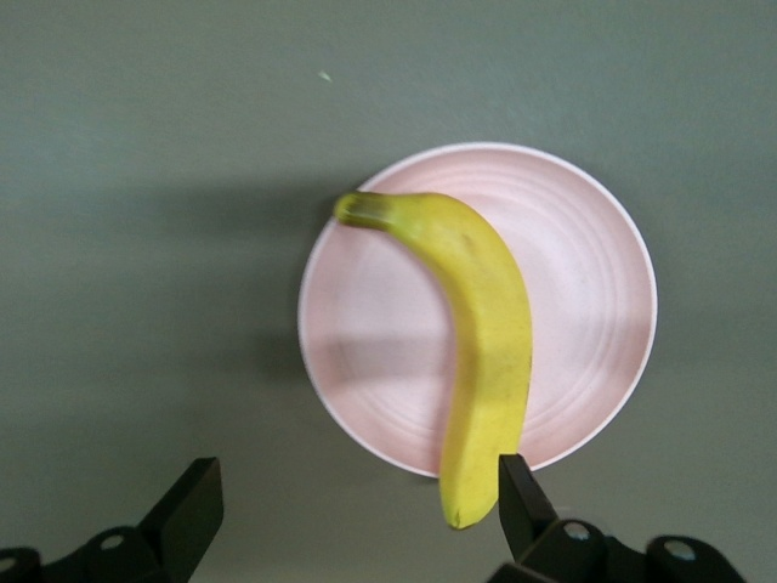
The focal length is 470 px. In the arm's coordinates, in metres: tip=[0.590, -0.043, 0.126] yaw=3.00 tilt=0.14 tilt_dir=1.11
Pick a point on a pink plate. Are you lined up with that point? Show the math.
Pink plate: at (376, 327)
Where the gripper would land: (380, 340)
Gap right in the picture ≈ -0.002 m
Gap up in the picture ≈ 0.008 m
Picture right, in the arm's axes = (cos(yaw), sin(yaw)) = (cos(3.00), sin(3.00)) = (-0.990, 0.141)
Picture up, in the arm's axes = (-sin(yaw), cos(yaw)) = (-0.141, -0.990)
Move = gap right × picture right + gap up × picture up = -0.002 × (-0.990, 0.141) + 0.008 × (-0.141, -0.990) = (0.001, -0.008) m
New position = tip + move = (0.590, -0.043) + (0.001, -0.008) = (0.591, -0.051) m
Distance to move = √(0.001² + (-0.008)²) = 0.008 m
Lined up (within 0.02 m)? 0.008 < 0.02, so yes
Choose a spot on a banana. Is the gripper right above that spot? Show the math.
Banana: at (454, 242)
Where the gripper would land: (380, 340)
Gap right in the picture ≈ 0.040 m
Gap up in the picture ≈ 0.063 m
Picture right, in the arm's axes = (cos(yaw), sin(yaw)) = (cos(3.00), sin(3.00)) = (-0.990, 0.141)
Picture up, in the arm's axes = (-sin(yaw), cos(yaw)) = (-0.141, -0.990)
Move = gap right × picture right + gap up × picture up = 0.040 × (-0.990, 0.141) + 0.063 × (-0.141, -0.990) = (-0.048, -0.057) m
New position = tip + move = (0.590, -0.043) + (-0.048, -0.057) = (0.542, -0.100) m
Distance to move = √((-0.048)² + (-0.057)²) = 0.075 m
Lined up (within 0.02 m)? 0.075 ≥ 0.02, so no
